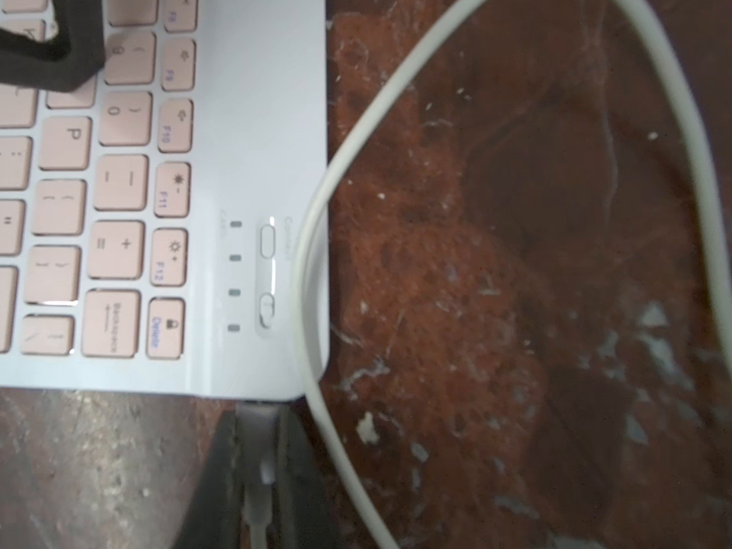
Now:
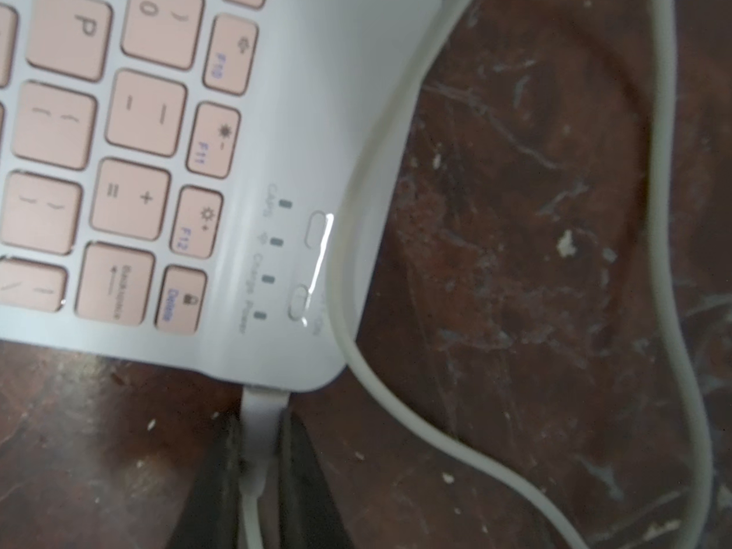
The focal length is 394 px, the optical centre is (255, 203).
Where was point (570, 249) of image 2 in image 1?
[371, 435]
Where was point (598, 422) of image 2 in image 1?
out of view
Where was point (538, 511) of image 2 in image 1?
out of view
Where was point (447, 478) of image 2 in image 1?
out of view
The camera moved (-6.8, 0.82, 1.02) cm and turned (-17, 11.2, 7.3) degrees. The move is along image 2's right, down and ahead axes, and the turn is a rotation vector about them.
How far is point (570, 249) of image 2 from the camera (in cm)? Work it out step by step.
Match in image 1: (371, 435)
Lens distortion: small, but non-square pixels can throw off triangulation
Depth by eye ≈ 10.0 cm
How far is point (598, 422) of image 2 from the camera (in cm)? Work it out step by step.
Match in image 1: out of view, so can't triangulate
Depth by eye ≈ 10.9 cm
